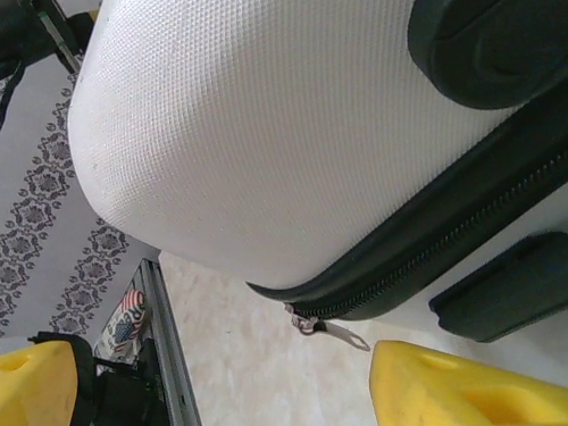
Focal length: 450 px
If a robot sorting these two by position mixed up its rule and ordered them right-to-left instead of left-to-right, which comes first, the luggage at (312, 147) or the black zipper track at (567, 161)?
the black zipper track
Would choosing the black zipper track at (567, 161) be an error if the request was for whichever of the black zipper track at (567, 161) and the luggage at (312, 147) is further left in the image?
yes
